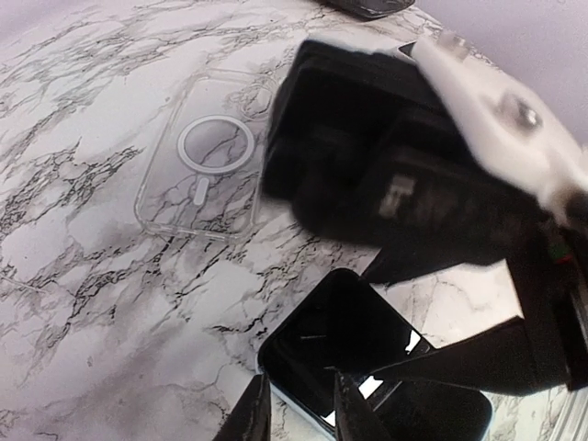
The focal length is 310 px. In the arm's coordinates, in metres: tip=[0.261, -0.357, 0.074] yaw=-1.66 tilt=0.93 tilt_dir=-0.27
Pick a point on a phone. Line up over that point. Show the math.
Phone: pixel (344, 328)
Where the gripper would land: (280, 384)
Error right in the picture ≈ 0.032 m
Error up in the picture ≈ 0.028 m
Picture right, in the arm's axes = (cos(yaw), sin(yaw)) = (cos(-1.66), sin(-1.66)) = (-0.089, -0.996)
Picture up, in the arm's axes = (-sin(yaw), cos(yaw)) = (0.996, -0.089)
Move = error right · picture right + error up · picture up = 0.032 · (-0.089, -0.996) + 0.028 · (0.996, -0.089) = (0.025, -0.034) m
Goal = tip + move = (0.261, -0.357) + (0.025, -0.034) = (0.286, -0.391) m
Distance to move = √(0.025² + (-0.034)²) = 0.042 m
Lined up to begin with (within 0.02 m)? 0.042 ≥ 0.02, so no
